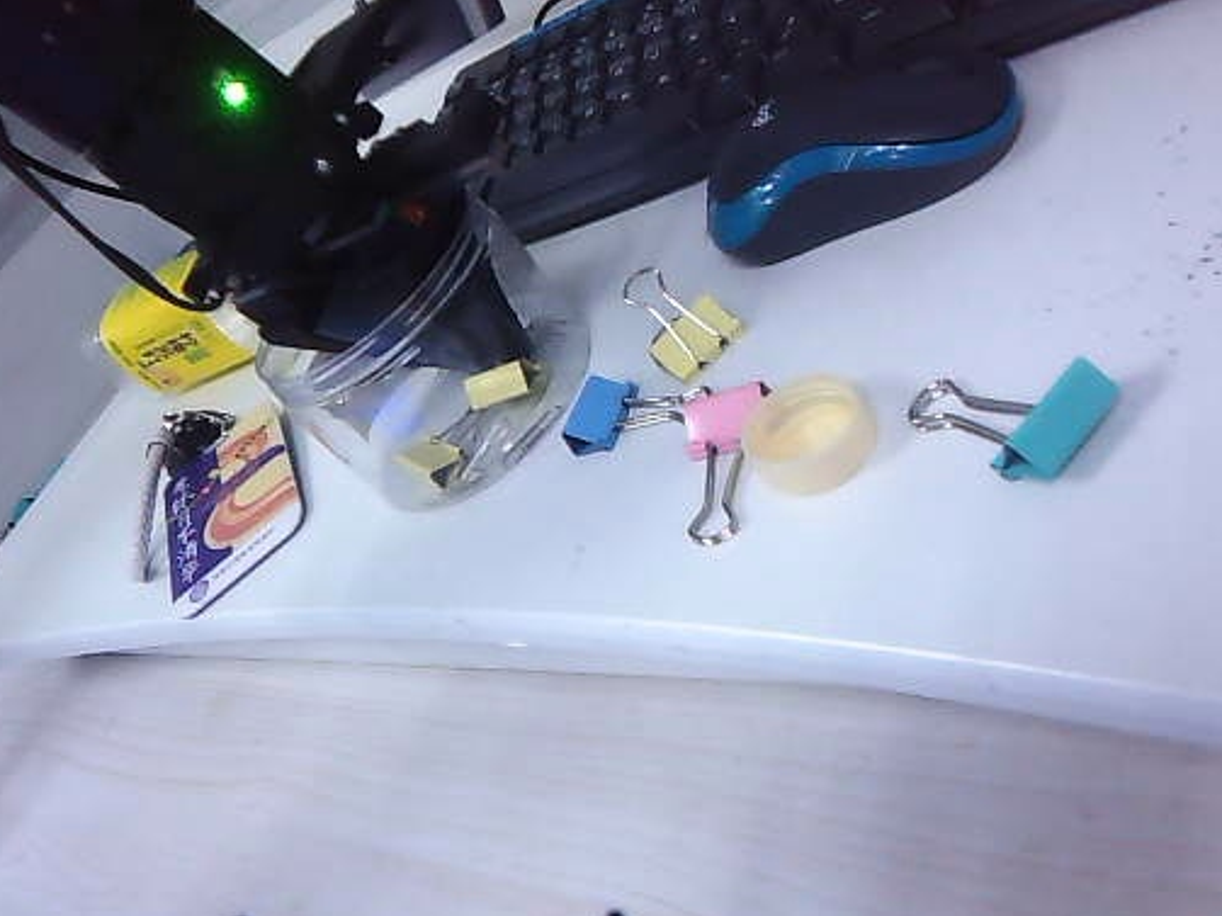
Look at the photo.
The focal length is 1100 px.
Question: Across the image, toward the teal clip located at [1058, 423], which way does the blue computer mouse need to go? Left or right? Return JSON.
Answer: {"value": "right"}

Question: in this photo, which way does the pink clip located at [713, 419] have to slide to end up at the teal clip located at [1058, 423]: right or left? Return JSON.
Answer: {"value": "right"}

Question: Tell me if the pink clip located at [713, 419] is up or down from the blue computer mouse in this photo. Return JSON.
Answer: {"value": "down"}

